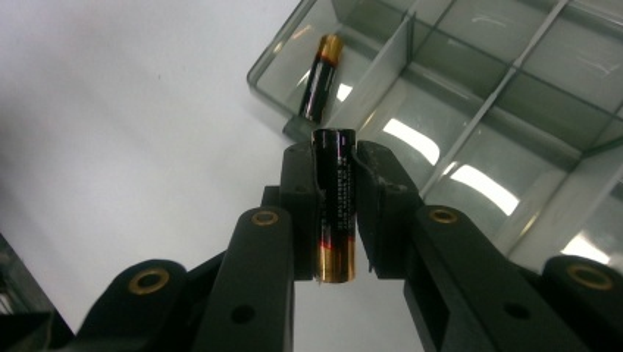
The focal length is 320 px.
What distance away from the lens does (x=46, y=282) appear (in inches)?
8.61

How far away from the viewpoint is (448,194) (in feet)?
0.525

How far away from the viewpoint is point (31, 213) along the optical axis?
0.232 meters

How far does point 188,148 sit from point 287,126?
0.085 meters

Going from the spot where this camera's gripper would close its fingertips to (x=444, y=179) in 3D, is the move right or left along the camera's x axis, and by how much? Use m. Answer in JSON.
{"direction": "right", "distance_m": 0.059}

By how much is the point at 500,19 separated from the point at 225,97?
0.530ft

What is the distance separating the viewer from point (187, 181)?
0.660 ft

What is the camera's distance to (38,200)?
0.232 metres

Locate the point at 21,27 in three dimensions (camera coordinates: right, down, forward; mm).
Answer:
(-243, -125, 268)

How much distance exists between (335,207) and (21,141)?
0.929ft

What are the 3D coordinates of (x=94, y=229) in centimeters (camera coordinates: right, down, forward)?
(-14.6, 3.7, 21.5)

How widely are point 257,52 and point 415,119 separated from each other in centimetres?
10.7

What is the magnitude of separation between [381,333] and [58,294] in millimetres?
214

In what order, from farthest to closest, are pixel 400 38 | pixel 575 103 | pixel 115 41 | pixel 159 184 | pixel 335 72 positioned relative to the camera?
pixel 115 41 → pixel 159 184 → pixel 335 72 → pixel 400 38 → pixel 575 103

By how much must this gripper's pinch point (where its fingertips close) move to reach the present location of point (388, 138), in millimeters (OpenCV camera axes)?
(33, -27, 59)

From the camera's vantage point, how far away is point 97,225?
215 mm

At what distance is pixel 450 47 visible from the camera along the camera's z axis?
0.137 metres

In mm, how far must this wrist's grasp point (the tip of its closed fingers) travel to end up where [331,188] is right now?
25

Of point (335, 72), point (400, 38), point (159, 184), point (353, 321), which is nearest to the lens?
point (400, 38)

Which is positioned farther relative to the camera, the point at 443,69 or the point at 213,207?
the point at 213,207

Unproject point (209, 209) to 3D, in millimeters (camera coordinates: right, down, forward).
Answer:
(-62, 20, 194)

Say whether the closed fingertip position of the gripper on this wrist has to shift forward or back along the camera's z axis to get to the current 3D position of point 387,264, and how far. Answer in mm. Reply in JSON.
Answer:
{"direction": "back", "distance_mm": 33}

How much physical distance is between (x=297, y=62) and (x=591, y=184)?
0.154 m

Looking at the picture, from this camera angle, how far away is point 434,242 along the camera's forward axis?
6.3cm

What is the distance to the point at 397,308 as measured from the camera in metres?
0.158

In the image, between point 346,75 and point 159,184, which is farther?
point 159,184

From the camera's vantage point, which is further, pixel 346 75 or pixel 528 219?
pixel 346 75
